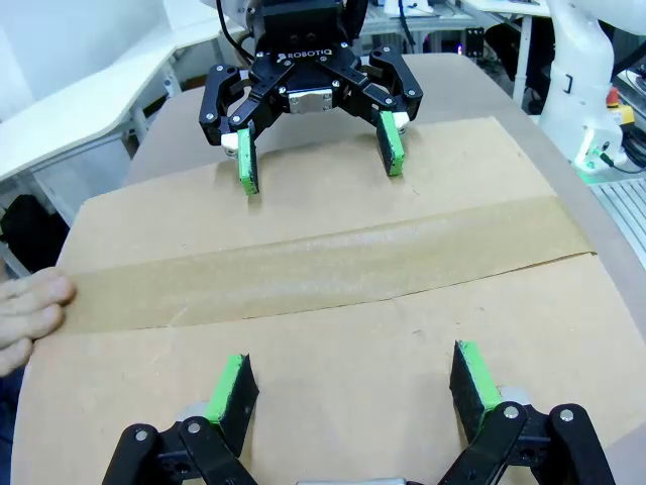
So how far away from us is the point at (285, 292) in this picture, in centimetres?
It's roughly 18.4 cm from the lens.
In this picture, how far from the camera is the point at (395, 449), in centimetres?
It's roughly 11.9 cm from the lens.
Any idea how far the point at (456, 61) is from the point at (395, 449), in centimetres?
Straight line: 67.6 cm.
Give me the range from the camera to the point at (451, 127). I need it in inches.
Looks like 10.1 in.
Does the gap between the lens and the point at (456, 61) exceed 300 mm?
Yes
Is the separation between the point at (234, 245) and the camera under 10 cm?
No
